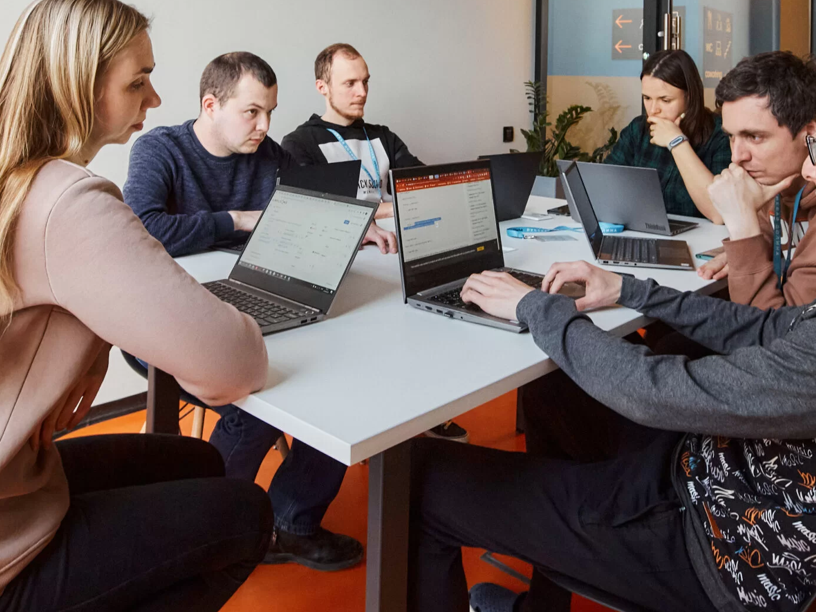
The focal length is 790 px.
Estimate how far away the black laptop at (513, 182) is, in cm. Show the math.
Edge pixels: (510, 152), (510, 219)
Real size ~ 23.3 cm
Apparent size = 219 - 152 = 67 px
Depth = focal length * real size / apparent size = 790 * 23.3 / 67 = 274.7 cm
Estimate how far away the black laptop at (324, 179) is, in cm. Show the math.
Edge pixels: (279, 171), (358, 184)
Real size ~ 23.4 cm
Apparent size = sqrt((358 - 279)**2 + (184 - 171)**2) = 80 px
Depth = focal length * real size / apparent size = 790 * 23.4 / 80 = 231.1 cm
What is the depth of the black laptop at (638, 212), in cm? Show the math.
Edge pixels: (563, 170), (693, 269)
Real size ~ 46.2 cm
Apparent size = sqrt((693 - 563)**2 + (269 - 170)**2) = 163 px
Depth = focal length * real size / apparent size = 790 * 46.2 / 163 = 223.9 cm
